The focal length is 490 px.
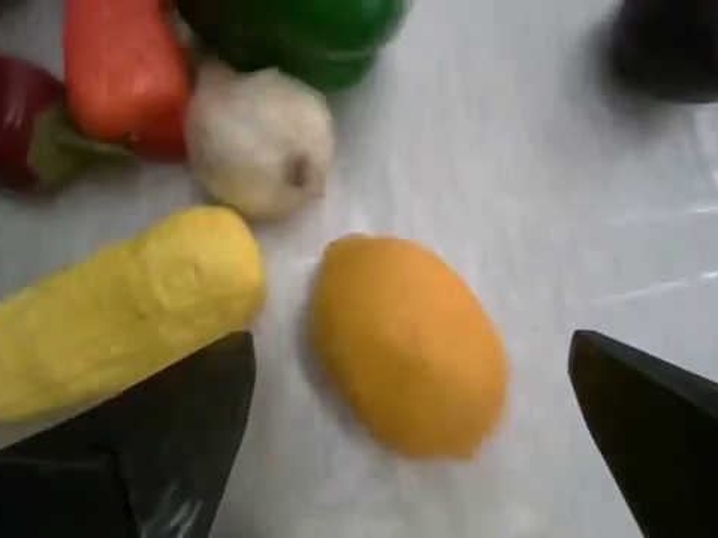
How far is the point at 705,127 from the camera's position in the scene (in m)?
0.223

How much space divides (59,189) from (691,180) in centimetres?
25.8

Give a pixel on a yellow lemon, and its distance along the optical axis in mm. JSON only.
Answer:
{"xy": [406, 344], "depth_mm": 136}

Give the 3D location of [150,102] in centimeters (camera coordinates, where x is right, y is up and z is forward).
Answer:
(-6.2, 5.0, 14.6)

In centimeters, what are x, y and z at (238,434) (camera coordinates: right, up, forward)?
(-2.4, -3.3, 9.8)

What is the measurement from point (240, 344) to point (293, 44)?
0.097 m

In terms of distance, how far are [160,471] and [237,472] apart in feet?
0.324

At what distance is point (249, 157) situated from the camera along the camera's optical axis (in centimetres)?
14.3

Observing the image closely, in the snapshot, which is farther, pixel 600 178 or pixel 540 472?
pixel 600 178

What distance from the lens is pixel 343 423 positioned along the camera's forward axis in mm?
168

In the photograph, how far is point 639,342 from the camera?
195mm

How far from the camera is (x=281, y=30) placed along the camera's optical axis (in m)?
0.146

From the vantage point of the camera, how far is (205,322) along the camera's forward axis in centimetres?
13.8

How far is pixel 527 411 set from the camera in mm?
181

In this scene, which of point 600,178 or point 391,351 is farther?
point 600,178

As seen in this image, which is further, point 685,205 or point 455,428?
point 685,205

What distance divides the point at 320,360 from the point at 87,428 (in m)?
0.107

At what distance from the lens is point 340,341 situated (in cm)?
14.8
